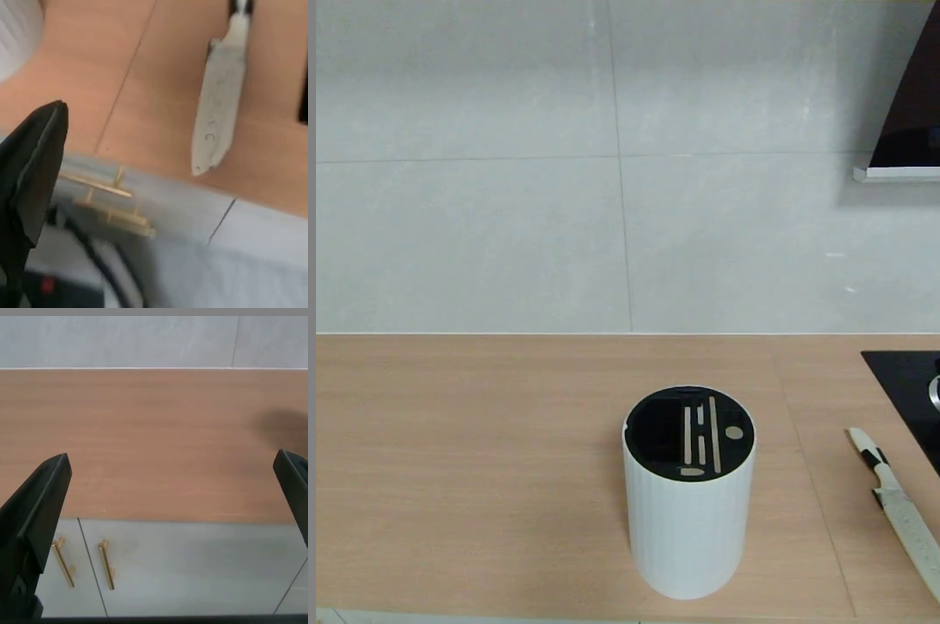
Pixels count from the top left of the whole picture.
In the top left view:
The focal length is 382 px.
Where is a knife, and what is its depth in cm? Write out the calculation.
Position in the image: (220, 101)
Edge pixels: (206, 67), (245, 74)
Size in the image = √((245 − 206)² + (74 − 67)²) = 40 px
Physical size ≈ 4.1 cm
Depth = focal length × physical size ÷ size in the image = 382 × 4.1 ÷ 40 = 39.2 cm
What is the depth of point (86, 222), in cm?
76.9
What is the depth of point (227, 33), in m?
0.42
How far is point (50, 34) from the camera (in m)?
0.42
